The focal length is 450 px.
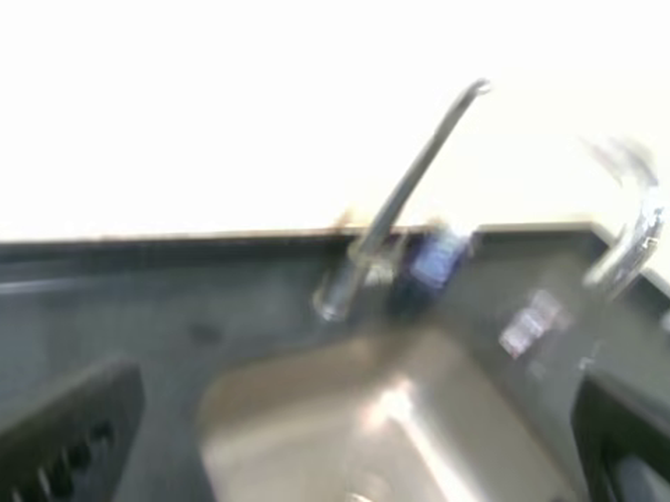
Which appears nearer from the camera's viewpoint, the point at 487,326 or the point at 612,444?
the point at 612,444

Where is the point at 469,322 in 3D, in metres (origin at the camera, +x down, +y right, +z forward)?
(0.120, 0.224, 0.749)

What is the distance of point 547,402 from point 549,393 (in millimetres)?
21

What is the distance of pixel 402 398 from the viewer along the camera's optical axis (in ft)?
1.827

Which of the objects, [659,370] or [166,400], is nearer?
[166,400]

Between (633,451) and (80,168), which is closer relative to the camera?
(633,451)

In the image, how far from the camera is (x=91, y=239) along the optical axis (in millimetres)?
498

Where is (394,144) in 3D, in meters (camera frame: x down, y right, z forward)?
(-0.139, 0.077, 0.589)

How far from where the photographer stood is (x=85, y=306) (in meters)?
0.461

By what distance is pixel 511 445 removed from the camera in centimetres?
57.4

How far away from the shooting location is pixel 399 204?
1.598 feet

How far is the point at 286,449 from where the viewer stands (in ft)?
1.439

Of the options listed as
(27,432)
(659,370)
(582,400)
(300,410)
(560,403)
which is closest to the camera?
(27,432)

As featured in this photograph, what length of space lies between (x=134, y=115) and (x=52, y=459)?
1.379 feet

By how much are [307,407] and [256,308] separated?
0.142 meters

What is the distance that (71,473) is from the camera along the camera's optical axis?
0.078m

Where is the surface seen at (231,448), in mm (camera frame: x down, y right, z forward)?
(182, -96, 415)

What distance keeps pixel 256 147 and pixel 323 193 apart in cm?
11.8

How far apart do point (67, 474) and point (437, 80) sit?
1.880 feet

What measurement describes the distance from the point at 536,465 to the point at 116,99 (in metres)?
0.632

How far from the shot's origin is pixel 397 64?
1.698 feet

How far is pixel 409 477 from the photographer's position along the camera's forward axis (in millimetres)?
476

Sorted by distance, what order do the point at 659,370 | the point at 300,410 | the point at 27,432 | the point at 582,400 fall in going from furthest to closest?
the point at 659,370 → the point at 300,410 → the point at 582,400 → the point at 27,432
